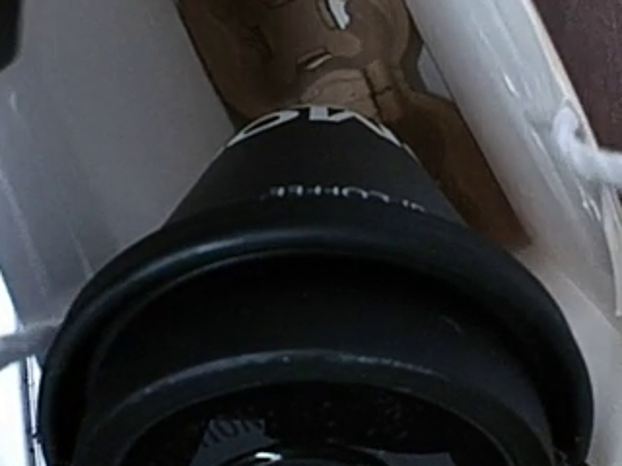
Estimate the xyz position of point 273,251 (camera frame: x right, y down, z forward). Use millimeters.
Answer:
(-5, 2, 82)

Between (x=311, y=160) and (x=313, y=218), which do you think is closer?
(x=313, y=218)

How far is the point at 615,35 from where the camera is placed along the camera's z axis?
16.06 inches

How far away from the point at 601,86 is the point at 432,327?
0.388 meters

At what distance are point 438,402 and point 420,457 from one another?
0.035ft

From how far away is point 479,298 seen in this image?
0.279ft

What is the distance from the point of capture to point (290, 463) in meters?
0.080

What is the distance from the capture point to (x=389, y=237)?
8.1cm

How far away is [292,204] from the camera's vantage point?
84 mm

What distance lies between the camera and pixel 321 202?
8.4cm

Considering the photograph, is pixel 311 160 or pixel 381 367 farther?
pixel 311 160

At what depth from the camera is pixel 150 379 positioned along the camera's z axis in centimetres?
7.4

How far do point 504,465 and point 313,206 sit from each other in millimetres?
43

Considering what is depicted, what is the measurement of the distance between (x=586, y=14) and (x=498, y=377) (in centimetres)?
40.1

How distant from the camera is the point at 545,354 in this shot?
0.088 m

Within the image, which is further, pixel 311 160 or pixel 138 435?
pixel 311 160

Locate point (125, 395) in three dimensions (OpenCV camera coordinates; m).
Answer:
(-0.022, 0.020, 0.075)

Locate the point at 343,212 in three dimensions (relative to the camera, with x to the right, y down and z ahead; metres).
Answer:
(0.004, -0.003, 0.083)

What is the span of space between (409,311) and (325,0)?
0.329m

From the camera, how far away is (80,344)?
0.286 feet

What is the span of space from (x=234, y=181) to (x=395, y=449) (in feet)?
0.182
